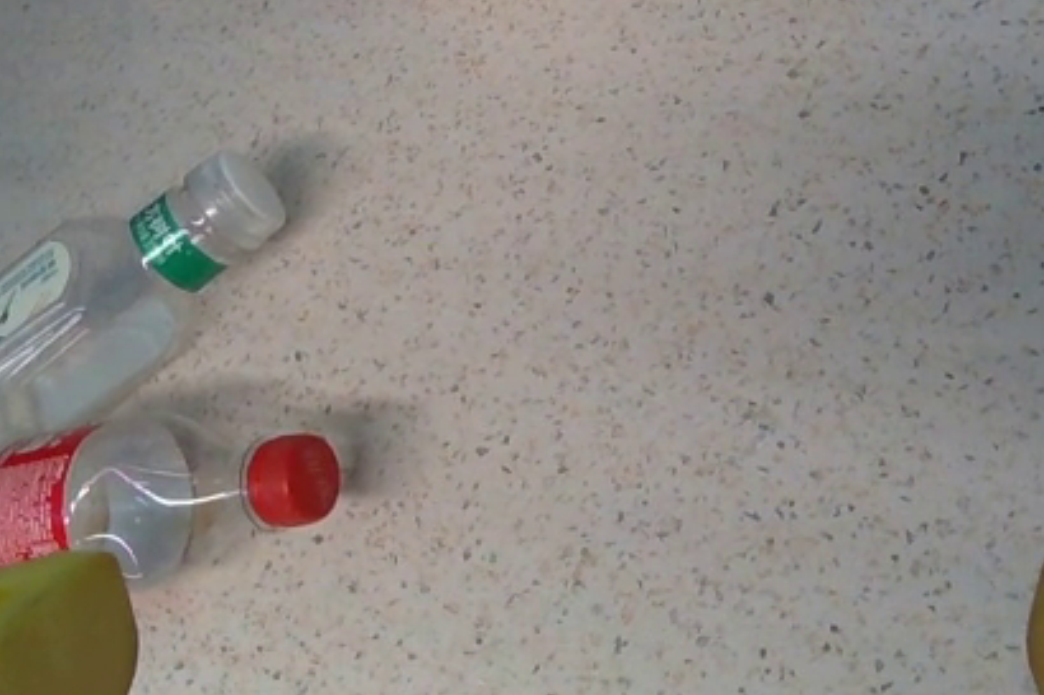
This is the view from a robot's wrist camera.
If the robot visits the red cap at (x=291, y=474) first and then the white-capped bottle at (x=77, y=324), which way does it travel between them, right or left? left
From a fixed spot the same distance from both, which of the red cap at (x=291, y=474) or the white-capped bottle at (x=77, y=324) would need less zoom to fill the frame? the white-capped bottle
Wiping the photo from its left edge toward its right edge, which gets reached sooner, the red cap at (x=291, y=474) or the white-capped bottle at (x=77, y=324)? the white-capped bottle
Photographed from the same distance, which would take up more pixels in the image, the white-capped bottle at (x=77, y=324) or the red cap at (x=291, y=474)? the white-capped bottle
